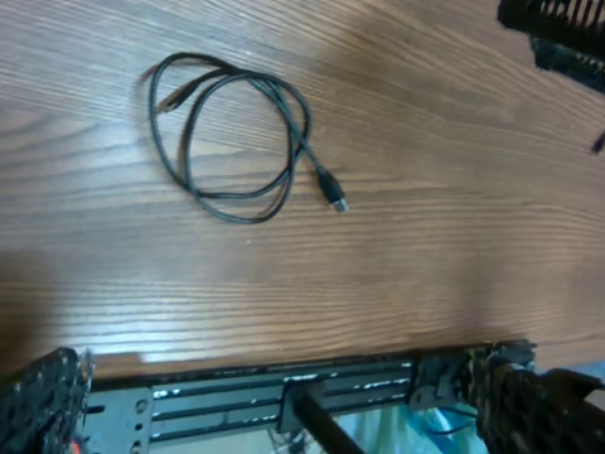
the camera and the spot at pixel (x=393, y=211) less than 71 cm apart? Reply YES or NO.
YES
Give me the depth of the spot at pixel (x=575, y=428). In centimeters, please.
about 6.8 cm
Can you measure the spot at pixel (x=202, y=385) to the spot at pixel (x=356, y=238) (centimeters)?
about 20.8 cm
